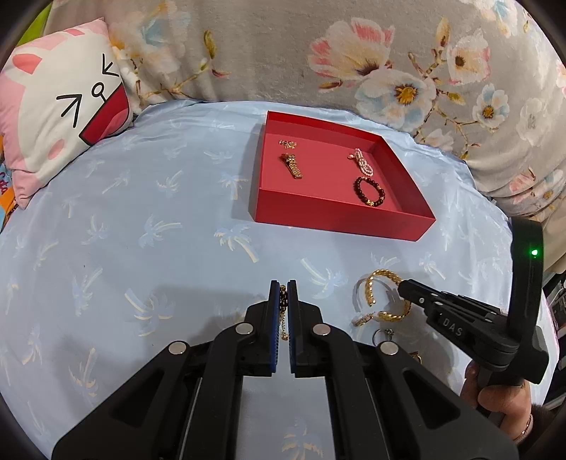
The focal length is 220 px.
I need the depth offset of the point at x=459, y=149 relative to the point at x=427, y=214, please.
approx. 10 inches
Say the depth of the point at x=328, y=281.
approx. 8 inches
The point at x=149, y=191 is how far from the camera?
approx. 10 inches
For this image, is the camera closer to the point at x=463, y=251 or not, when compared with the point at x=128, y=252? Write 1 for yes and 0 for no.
0
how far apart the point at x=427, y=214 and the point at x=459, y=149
approx. 20 inches
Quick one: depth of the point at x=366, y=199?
approx. 12 inches
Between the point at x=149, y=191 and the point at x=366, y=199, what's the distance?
approx. 12 inches
